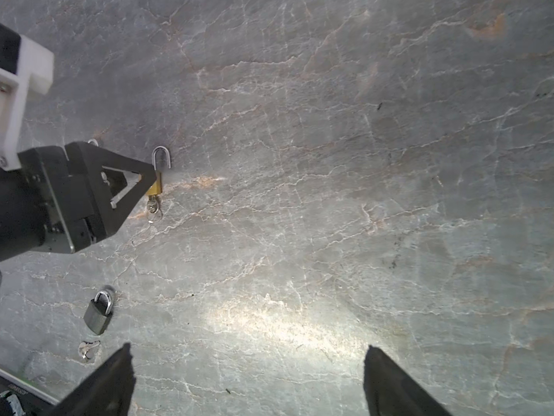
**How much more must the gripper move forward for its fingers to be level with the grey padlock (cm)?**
17.0

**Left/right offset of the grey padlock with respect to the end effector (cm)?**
17.9 left

